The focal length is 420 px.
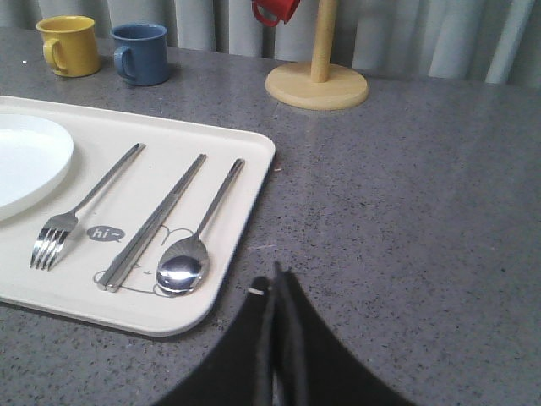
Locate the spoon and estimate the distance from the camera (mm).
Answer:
(195,245), 323 mm

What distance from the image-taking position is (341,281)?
1.049 ft

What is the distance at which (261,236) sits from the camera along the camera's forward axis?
0.356 m

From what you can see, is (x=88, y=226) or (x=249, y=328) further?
(x=88, y=226)

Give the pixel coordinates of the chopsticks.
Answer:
(156, 220)

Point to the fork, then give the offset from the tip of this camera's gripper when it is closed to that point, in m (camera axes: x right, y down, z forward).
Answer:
(62, 222), offset (-0.168, -0.008, 0.220)

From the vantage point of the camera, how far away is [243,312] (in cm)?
9.2

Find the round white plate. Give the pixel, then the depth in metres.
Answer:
(25,161), 0.423 metres

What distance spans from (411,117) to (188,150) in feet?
0.949

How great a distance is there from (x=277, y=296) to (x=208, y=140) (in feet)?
1.278

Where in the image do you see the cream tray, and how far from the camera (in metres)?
(218, 264), 0.327 metres

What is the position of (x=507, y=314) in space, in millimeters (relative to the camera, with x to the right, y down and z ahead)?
(172, 87, 301)

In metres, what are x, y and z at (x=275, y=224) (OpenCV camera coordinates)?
(0.007, 0.028, 0.368)

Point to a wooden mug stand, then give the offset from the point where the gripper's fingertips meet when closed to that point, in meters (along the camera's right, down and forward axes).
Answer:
[317, 80], offset (0.067, -0.191, 0.475)

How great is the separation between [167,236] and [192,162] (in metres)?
0.111

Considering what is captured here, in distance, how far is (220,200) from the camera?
1.279ft

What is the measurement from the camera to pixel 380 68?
67.3 cm

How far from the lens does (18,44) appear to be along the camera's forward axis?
69.3 cm

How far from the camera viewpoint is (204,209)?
0.380 metres

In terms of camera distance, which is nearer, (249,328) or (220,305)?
(249,328)

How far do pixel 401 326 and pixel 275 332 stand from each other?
22.7 cm

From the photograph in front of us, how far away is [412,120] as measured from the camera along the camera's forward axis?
1.750ft

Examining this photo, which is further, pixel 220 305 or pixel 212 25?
pixel 212 25
